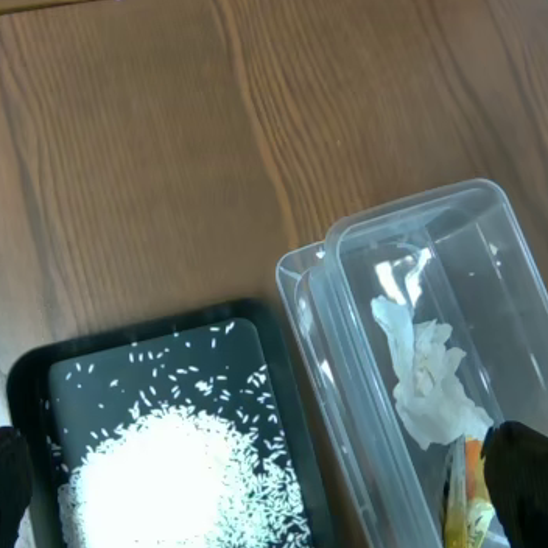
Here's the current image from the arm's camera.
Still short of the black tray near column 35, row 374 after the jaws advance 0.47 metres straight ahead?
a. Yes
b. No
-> b.
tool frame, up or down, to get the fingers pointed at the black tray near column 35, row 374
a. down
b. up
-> a.
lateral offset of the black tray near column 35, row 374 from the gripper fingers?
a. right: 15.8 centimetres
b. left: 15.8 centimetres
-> b.
